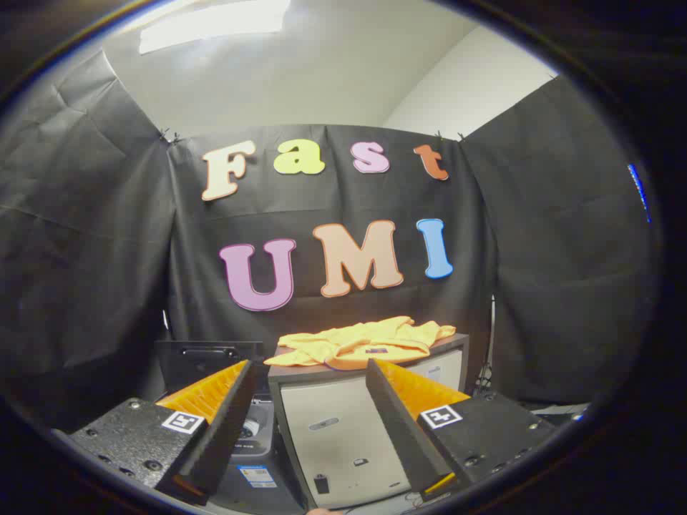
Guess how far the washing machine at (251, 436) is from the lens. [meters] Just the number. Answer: 0.352
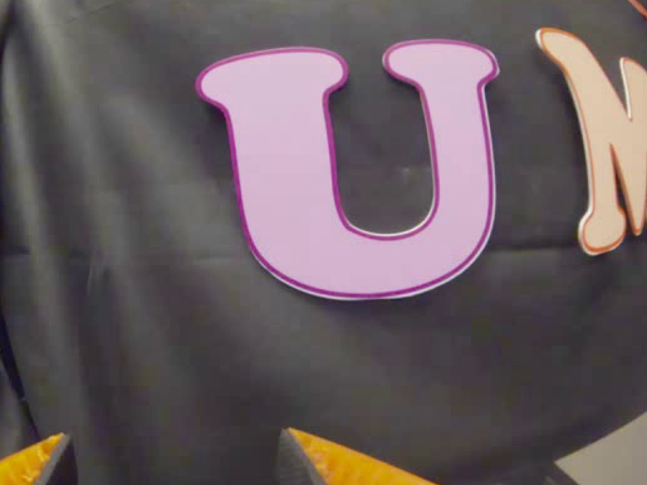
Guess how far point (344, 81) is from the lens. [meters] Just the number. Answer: 0.399
